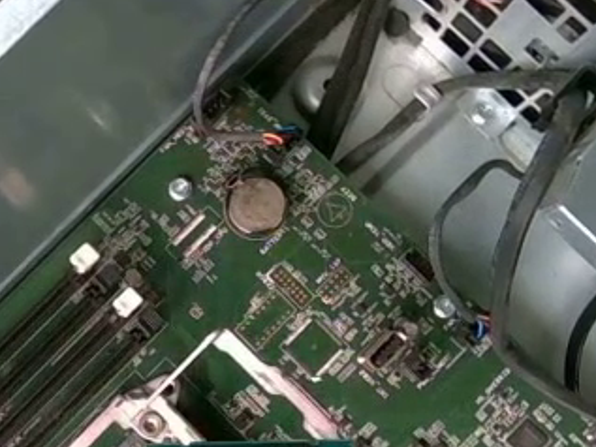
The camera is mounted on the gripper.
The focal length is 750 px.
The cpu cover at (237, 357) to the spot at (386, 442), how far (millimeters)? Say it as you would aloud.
fifty-eight millimetres
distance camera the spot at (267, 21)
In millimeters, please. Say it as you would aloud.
two hundred sixty-two millimetres
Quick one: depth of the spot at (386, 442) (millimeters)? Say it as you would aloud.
two hundred fifty-six millimetres
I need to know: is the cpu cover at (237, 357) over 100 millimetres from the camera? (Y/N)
Y
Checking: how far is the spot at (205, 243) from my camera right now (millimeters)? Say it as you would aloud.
two hundred sixty millimetres
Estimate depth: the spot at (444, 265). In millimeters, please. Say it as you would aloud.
two hundred eighty millimetres
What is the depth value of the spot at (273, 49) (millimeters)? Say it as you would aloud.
two hundred eighty-five millimetres
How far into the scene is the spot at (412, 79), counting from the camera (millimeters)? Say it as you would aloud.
two hundred ninety-one millimetres
